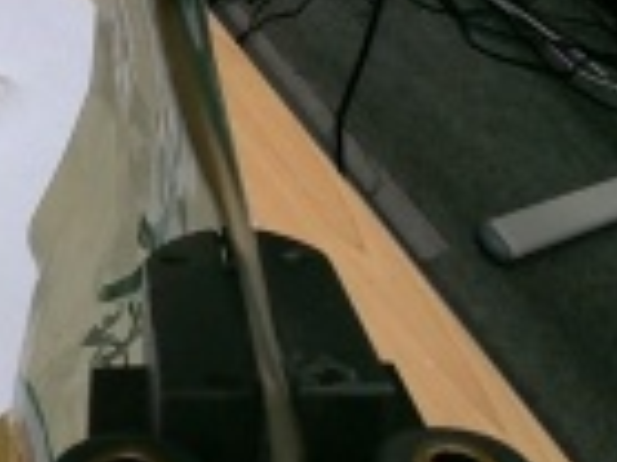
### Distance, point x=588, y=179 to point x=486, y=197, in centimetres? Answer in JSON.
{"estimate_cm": 24.0}

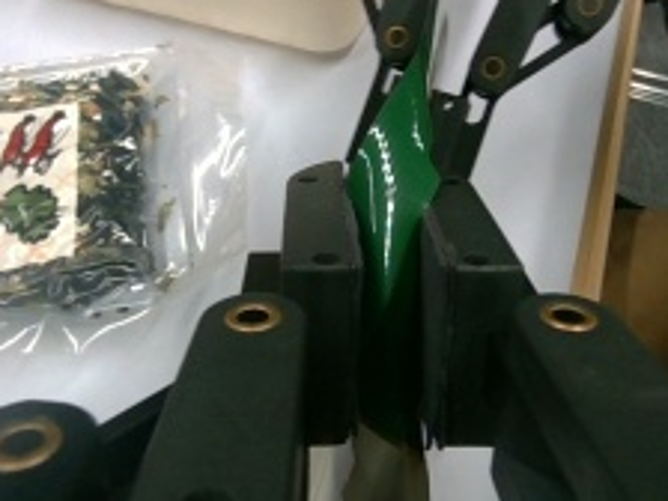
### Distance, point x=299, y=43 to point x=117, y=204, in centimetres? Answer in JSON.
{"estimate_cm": 14.0}

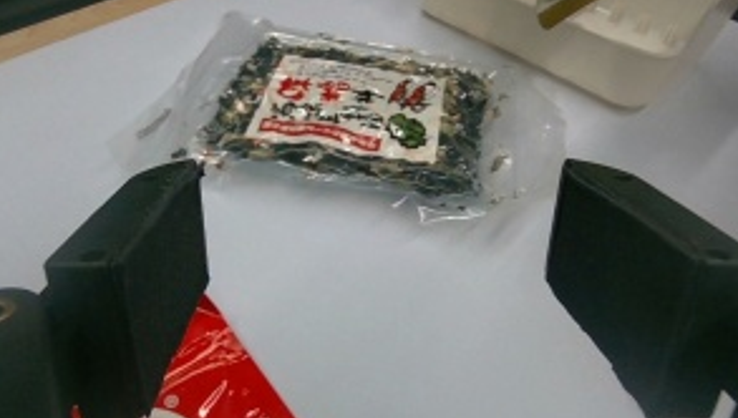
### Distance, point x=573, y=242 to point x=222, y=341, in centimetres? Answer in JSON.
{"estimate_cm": 19.0}

